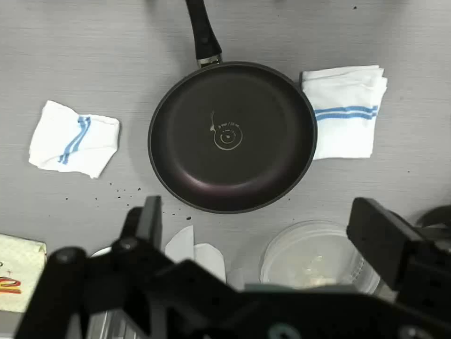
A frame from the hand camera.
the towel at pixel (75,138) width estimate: 16.5 centimeters
